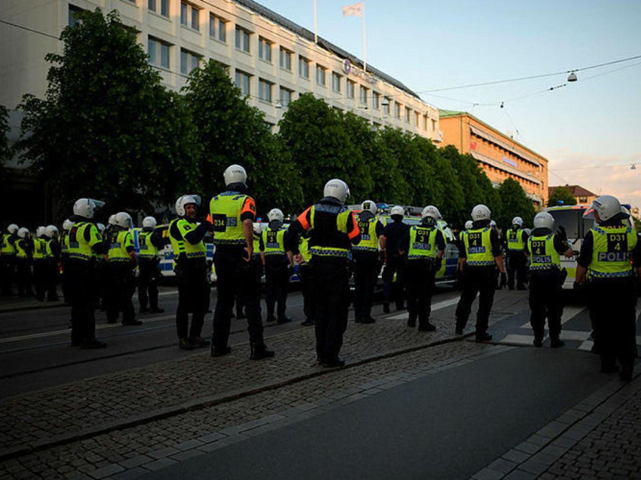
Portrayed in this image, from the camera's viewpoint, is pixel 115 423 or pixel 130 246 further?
pixel 130 246

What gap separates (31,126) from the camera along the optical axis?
25.8 meters

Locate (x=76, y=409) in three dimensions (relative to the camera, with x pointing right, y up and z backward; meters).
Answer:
(-2.09, -1.46, -5.11)

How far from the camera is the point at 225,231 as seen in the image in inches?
280

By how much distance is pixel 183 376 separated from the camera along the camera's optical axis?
622 centimetres

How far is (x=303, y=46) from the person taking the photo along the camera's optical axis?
51670 mm

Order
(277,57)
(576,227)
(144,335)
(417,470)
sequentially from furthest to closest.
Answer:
(277,57) → (576,227) → (144,335) → (417,470)

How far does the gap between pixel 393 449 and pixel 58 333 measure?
25.6ft

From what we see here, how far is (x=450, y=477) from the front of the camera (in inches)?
143

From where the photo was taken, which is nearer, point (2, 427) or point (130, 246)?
point (2, 427)

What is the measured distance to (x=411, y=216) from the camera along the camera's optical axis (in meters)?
17.7

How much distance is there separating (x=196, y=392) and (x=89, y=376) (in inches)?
68.7

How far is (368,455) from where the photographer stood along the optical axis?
3986 millimetres

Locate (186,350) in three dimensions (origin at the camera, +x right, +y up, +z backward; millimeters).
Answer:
(-1804, -1488, -7965)

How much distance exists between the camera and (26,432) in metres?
4.51

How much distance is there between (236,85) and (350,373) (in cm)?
3908

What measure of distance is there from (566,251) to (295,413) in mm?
5022

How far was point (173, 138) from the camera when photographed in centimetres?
2475

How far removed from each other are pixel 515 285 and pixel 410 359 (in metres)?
12.9

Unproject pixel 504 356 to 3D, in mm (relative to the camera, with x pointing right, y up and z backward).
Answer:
(2328, -1476, -7402)

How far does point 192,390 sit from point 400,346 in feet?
10.6

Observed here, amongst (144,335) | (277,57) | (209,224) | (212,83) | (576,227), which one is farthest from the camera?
(277,57)

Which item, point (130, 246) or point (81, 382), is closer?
point (81, 382)
